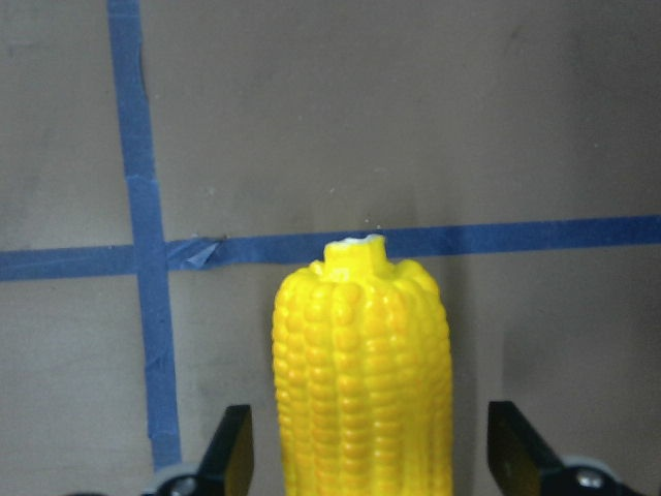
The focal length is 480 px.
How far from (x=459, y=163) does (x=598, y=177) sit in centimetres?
4.7

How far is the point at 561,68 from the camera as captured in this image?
0.154m

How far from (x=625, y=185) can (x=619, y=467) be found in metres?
0.101

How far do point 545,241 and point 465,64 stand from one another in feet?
0.209

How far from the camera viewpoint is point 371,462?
122 millimetres

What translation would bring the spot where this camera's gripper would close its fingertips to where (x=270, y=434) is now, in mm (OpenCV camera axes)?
(-33, 6, 5)

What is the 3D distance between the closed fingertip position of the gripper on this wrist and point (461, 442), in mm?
35

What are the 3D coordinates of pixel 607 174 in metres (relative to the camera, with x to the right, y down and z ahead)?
(0.091, -0.025, 0.159)

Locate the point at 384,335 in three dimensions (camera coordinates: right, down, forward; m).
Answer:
(0.013, 0.022, 0.121)

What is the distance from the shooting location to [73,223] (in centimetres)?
15.5

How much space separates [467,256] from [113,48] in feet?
0.431

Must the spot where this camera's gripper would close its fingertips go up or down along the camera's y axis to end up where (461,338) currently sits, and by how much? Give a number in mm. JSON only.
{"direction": "up", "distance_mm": 28}

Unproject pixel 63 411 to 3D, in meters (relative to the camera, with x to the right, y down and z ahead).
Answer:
(-0.091, 0.055, 0.162)

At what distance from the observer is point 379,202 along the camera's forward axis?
0.157 metres

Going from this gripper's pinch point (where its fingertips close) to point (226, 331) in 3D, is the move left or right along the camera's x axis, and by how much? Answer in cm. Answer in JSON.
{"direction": "left", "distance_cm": 4.7}

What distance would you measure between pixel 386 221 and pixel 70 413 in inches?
4.92

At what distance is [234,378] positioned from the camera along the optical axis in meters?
0.162

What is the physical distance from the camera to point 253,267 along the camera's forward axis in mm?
158

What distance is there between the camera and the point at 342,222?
0.158m

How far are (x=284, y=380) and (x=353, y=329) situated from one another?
25 millimetres

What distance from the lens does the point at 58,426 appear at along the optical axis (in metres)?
0.162

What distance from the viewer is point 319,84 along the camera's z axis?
0.499ft
